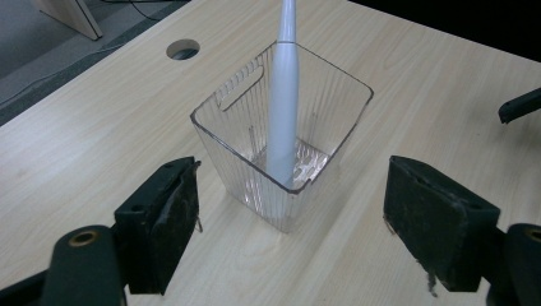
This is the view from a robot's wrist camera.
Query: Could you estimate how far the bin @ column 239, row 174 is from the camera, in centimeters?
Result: Approx. 20.3cm.
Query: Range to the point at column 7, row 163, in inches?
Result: Approx. 12.0in.
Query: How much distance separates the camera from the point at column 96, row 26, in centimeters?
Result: Approx. 140.5cm.
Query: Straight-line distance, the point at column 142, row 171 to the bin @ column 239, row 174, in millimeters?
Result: Approx. 150mm.
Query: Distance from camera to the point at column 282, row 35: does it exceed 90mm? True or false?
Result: True.
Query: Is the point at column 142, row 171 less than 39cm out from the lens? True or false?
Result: True.
